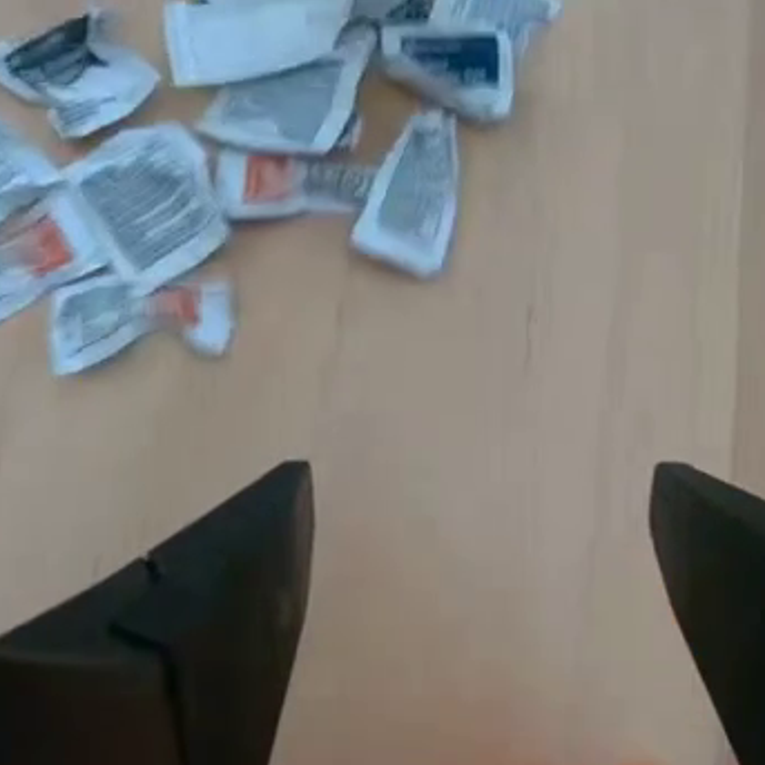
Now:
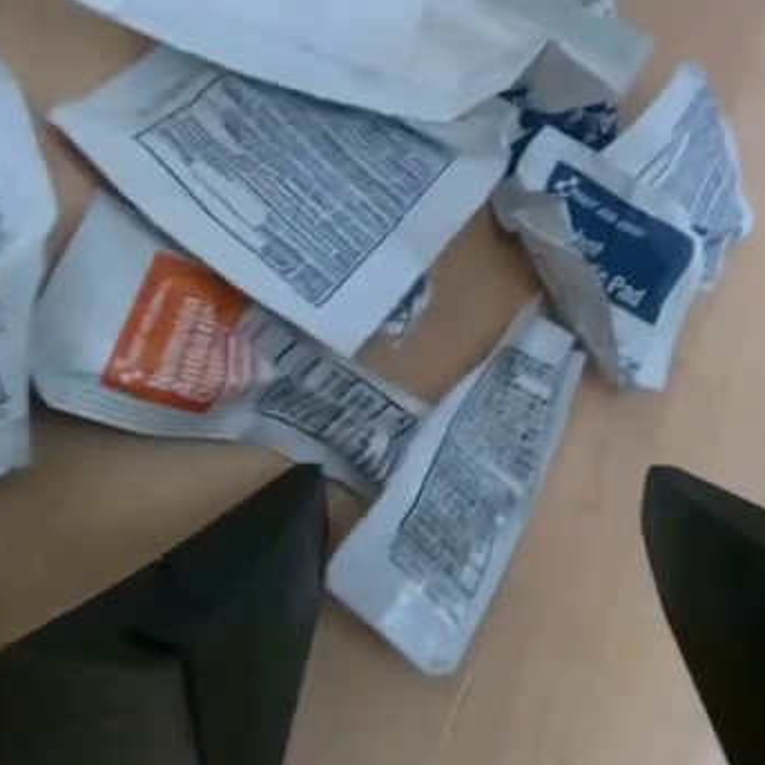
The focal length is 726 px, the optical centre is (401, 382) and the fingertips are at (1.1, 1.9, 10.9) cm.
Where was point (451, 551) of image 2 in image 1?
[412, 224]
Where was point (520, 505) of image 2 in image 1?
[447, 193]
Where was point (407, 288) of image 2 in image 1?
[344, 123]
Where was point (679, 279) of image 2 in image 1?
[499, 57]
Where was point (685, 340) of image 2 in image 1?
[520, 80]
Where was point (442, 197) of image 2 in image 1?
[344, 81]
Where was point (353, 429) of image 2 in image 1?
[348, 188]
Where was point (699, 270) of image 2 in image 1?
[503, 47]
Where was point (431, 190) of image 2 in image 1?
[339, 81]
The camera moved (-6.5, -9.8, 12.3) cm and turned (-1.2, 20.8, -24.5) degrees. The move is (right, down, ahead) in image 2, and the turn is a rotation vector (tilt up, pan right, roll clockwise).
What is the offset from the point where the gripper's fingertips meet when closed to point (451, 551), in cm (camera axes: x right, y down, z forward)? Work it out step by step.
Match in image 1: (412, 224)
Lens distortion: small
With the camera's turn undone = (412, 224) rotated by (1.2, -20.8, 24.5) degrees = (220, 163)
Parallax in y = 163 - 551 = -388 px
Pixels from centre = 163 - 382 = -219 px
Depth = (focal length * move down - pixels from centre * move ahead) / parallax = (726 * (-9.8) - (-219) * 12.3) / (-388) = (-7114.8 - (-2693.7)) / (-388) = -4421.1 / (-388) = 11.4 cm
Right of the camera = (x - centre x) * depth / focal length = (451 - 401) * 11.4 / 726 = 0.8 cm
Down from the camera = (y - centre y) * depth / focal length = (551 - 382) * 11.4 / 726 = 2.7 cm
From the fingertips = (right, down, depth) - fingertips = (0.8, 2.7, 11.4) - (1.1, 1.9, 10.9) = (-0.3, 0.8, 0.5) cm
Would closing now pinch that exact spot? yes
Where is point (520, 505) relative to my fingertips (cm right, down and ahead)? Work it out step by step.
Match in image 1: (447, 193)
Lens distortion: small
With the camera's turn undone = (447, 193) rotated by (1.2, -20.8, 24.5) degrees = (267, 153)
Parallax in y = 153 - 505 = -352 px
Pixels from centre = 153 - 382 = -229 px
Depth = (focal length * move down - pixels from centre * move ahead) / parallax = (726 * (-9.8) - (-229) * 12.3) / (-352) = (-7114.8 - (-2816.7)) / (-352) = -4298.1 / (-352) = 12.2 cm
Right of the camera = (x - centre x) * depth / focal length = (520 - 401) * 12.2 / 726 = 2.0 cm
Down from the camera = (y - centre y) * depth / focal length = (505 - 382) * 12.2 / 726 = 2.1 cm
From the fingertips = (right, down, depth) - fingertips = (2.0, 2.1, 12.2) - (1.1, 1.9, 10.9) = (0.9, 0.2, 1.3) cm
Would closing now pinch that exact spot? maybe
